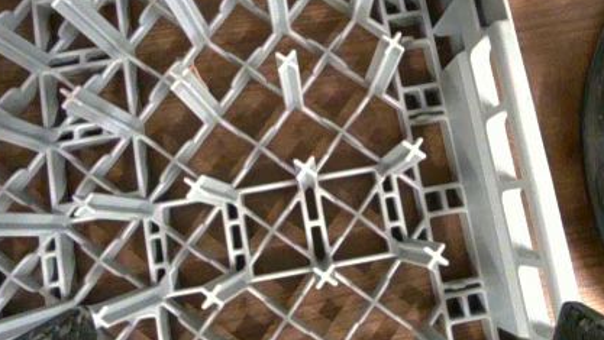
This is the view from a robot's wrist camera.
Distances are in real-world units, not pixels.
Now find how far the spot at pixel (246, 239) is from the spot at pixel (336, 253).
0.058 meters.
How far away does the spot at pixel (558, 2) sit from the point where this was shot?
0.327 meters.
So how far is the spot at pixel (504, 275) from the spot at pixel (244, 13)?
0.238 meters.
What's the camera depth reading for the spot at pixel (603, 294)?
0.299 meters.
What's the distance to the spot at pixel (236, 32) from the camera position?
0.327 meters.
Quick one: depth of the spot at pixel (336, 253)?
0.301 meters.
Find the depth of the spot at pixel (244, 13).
0.328 meters.
